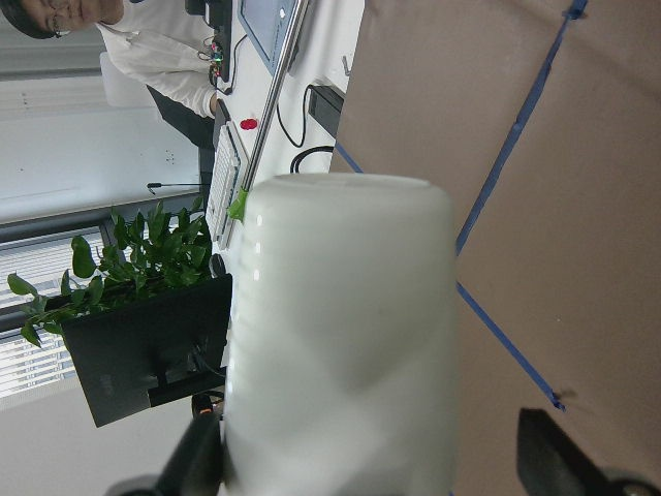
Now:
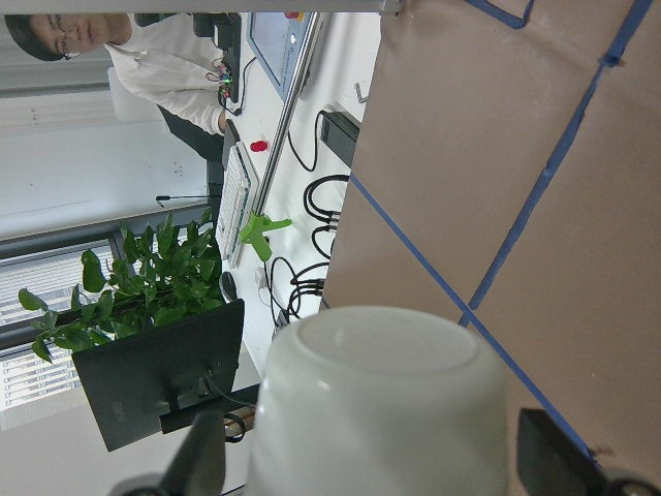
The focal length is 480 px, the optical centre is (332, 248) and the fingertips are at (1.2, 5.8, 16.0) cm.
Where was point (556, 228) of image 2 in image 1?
[525, 181]
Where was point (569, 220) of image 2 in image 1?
[537, 172]
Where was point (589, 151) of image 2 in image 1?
[555, 103]
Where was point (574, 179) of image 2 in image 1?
[542, 131]
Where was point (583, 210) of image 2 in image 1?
[549, 161]
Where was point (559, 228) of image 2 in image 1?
[527, 181]
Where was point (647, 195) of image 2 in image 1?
[606, 142]
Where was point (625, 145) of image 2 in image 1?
[587, 94]
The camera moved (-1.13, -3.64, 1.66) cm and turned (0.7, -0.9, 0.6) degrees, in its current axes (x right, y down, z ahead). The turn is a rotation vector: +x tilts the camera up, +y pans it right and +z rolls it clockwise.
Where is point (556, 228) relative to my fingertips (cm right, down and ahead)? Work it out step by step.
In image 1: (525, 181)
Lens distortion: small
Without the rotation = (525, 181) rotated by (-0.7, 0.9, -0.6) degrees = (533, 184)
Parallax in y = 184 - 228 = -44 px
Pixels from centre = 184 - 248 = -64 px
Depth = (focal length * move down - pixels from centre * move ahead) / parallax = (480 * (-3.64) - (-64) * 1.66) / (-44) = (-1747.2 - (-106.24)) / (-44) = -1640.96 / (-44) = 37.3 cm
Right of the camera = (x - centre x) * depth / focal length = (556 - 332) * 37.3 / 480 = 17.4 cm
Down from the camera = (y - centre y) * depth / focal length = (228 - 248) * 37.3 / 480 = -1.6 cm
Offset = (right, down, depth) - fingertips = (17.4, -1.6, 37.3) - (1.2, 5.8, 16.0) = (16.2, -7.4, 21.3) cm
Between the fingers? no
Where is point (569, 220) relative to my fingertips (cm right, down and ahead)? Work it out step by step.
In image 1: (537, 172)
Lens distortion: small
Without the rotation = (537, 172) rotated by (-0.7, 0.9, -0.6) degrees = (545, 175)
Parallax in y = 175 - 220 = -45 px
Pixels from centre = 175 - 248 = -73 px
Depth = (focal length * move down - pixels from centre * move ahead) / parallax = (480 * (-3.64) - (-73) * 1.66) / (-45) = (-1747.2 - (-121.18)) / (-45) = -1626.02 / (-45) = 36.1 cm
Right of the camera = (x - centre x) * depth / focal length = (569 - 332) * 36.1 / 480 = 17.8 cm
Down from the camera = (y - centre y) * depth / focal length = (220 - 248) * 36.1 / 480 = -2.1 cm
Offset = (right, down, depth) - fingertips = (17.8, -2.1, 36.1) - (1.2, 5.8, 16.0) = (16.6, -7.9, 20.1) cm
Between the fingers? no
